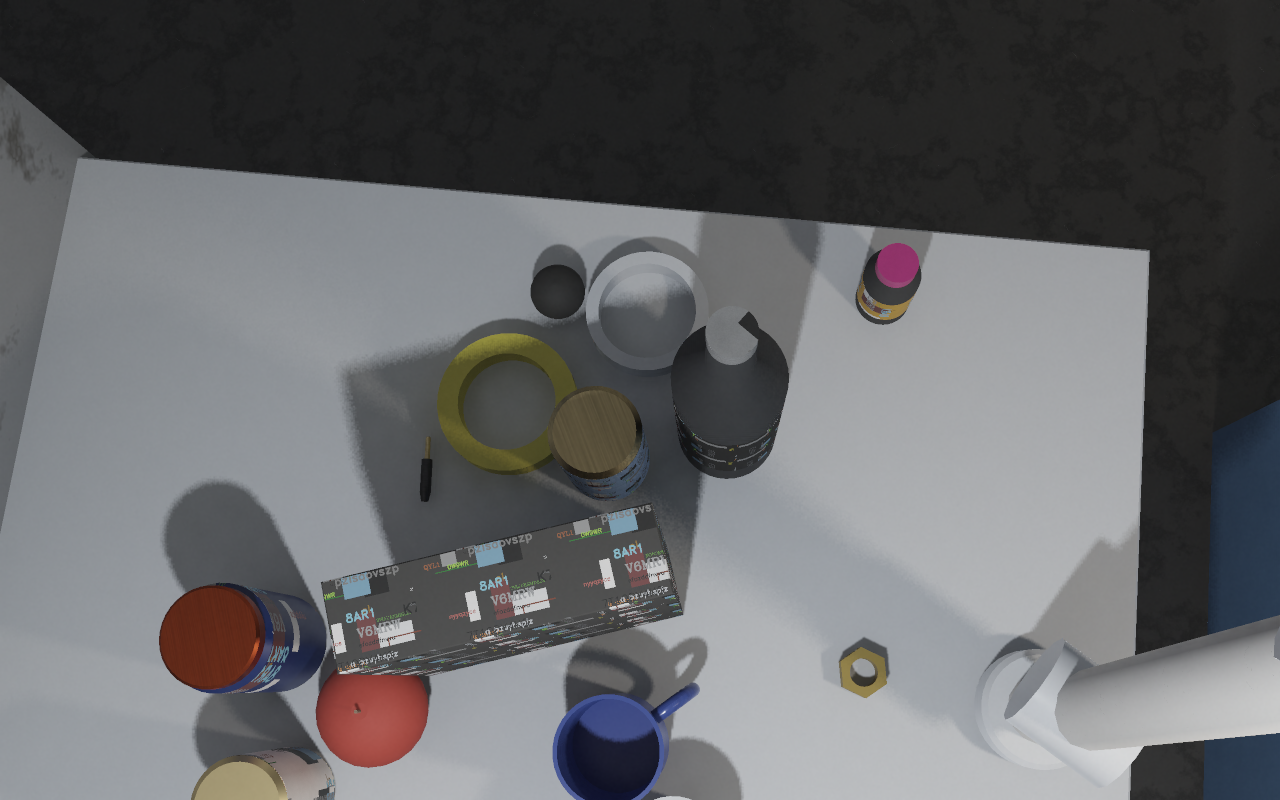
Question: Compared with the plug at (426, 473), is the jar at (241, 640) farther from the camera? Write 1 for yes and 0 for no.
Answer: 0

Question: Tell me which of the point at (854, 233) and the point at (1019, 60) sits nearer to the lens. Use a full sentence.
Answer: Between the point at (854, 233) and the point at (1019, 60), the one more in the foreground is the point at (854, 233).

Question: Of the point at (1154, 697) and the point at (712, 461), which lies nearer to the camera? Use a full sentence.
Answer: The point at (1154, 697) and the point at (712, 461) differ in depth, and the closer of them is the point at (1154, 697).

